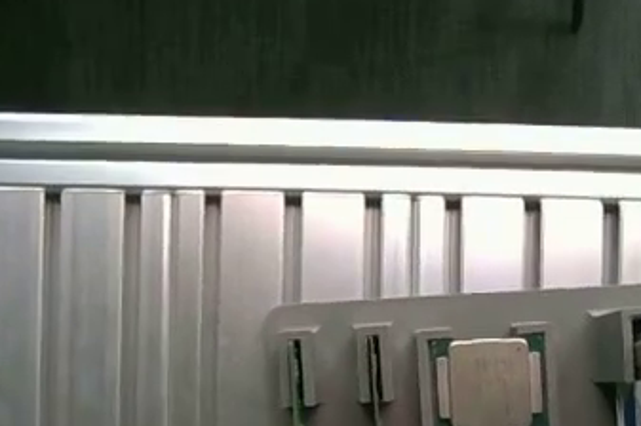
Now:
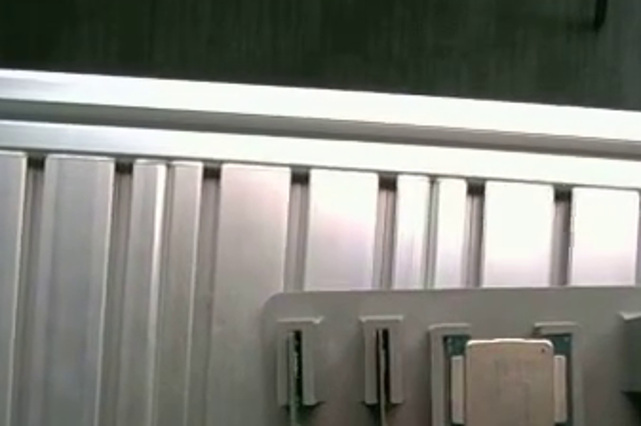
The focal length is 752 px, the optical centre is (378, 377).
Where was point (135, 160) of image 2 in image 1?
[143, 191]
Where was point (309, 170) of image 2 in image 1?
[301, 193]
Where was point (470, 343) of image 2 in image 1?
[453, 344]
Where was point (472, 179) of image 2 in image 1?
[449, 195]
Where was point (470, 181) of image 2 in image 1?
[448, 197]
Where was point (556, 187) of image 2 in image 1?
[526, 199]
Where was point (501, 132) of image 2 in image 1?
[474, 151]
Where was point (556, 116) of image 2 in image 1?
[523, 135]
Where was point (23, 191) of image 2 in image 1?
[42, 223]
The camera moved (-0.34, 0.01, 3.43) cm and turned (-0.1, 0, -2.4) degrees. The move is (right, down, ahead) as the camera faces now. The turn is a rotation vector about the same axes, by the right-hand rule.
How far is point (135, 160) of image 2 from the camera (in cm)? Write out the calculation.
In image 1: (143, 191)
Lens distortion: small
Corrected for the turn = (143, 191) rotated by (0.1, 0, 2.4) degrees = (151, 180)
Disparity in y = 180 − 160 = 20 px
Pixels from centre = 180 − 377 = -197 px
Depth = (focal length × move down − pixels from centre × move ahead) / disparity = (752 × 0.01 − (-197) × 3.43) / 20 = (7.52 − (-675.71)) / 20 = 683.23 / 20 = 34.2 cm
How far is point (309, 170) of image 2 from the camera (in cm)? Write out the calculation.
In image 1: (301, 193)
Lens distortion: small
Corrected for the turn = (301, 193) rotated by (0.1, 0, 2.4) degrees = (309, 189)
Disparity in y = 189 − 170 = 19 px
Pixels from centre = 189 − 377 = -188 px
Depth = (focal length × move down − pixels from centre × move ahead) / disparity = (752 × 0.01 − (-188) × 3.43) / 19 = (7.52 − (-644.84)) / 19 = 652.36 / 19 = 34.3 cm
